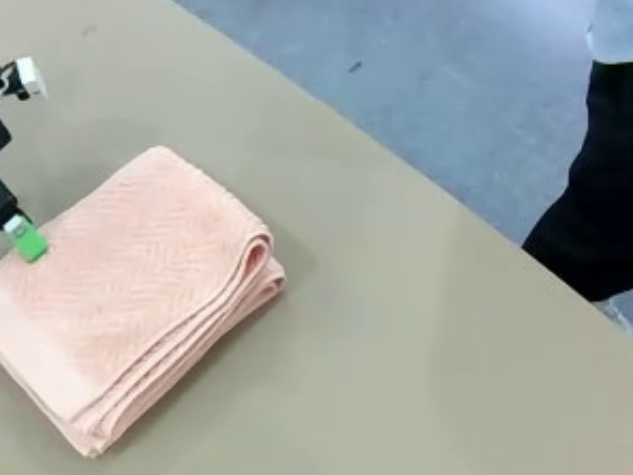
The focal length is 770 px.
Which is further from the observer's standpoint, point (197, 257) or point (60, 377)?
point (197, 257)

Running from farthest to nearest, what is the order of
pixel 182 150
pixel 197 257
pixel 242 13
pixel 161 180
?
pixel 242 13
pixel 182 150
pixel 161 180
pixel 197 257

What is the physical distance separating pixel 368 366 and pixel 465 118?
4.641ft

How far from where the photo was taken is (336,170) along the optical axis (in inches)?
30.54

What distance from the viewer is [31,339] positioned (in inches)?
24.98

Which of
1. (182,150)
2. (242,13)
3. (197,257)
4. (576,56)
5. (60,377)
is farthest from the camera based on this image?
(242,13)

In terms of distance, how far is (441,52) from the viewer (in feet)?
6.888

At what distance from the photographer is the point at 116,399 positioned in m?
0.605

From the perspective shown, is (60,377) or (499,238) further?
(499,238)

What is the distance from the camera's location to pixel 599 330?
664mm

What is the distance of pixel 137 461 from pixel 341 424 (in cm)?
17.6

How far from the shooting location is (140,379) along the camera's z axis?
2.014 ft

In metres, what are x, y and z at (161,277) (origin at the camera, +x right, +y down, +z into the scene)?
(-0.133, 0.033, 0.654)

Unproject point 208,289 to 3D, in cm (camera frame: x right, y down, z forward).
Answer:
(-9.0, 4.4, 64.3)

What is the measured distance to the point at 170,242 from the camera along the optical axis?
67.2cm

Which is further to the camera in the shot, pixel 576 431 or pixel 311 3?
pixel 311 3

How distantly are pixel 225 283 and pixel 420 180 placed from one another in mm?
235

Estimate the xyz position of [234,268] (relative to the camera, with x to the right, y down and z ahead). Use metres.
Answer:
(-0.069, 0.026, 0.650)

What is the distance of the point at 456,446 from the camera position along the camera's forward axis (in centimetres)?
61.3

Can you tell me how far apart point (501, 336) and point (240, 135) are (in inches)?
13.43

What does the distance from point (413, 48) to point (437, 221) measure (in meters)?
1.481

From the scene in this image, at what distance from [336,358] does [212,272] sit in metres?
0.130

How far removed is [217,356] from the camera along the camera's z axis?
67.2cm
